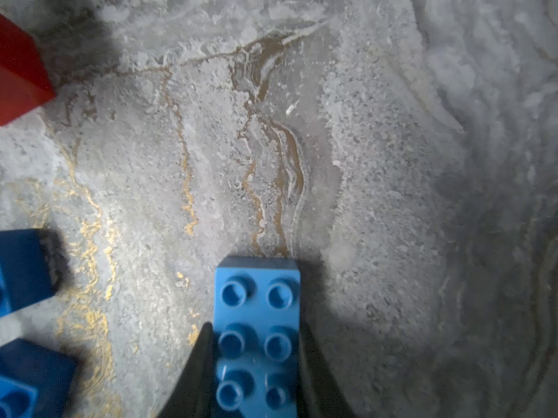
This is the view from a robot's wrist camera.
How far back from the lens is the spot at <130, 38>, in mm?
105 mm.
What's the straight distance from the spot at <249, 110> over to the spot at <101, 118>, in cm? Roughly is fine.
7 cm.
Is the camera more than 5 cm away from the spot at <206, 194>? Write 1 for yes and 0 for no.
1
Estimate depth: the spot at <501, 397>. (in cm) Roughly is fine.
12 cm.
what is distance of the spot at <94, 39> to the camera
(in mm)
104 mm.
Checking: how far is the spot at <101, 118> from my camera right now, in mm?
104 mm.
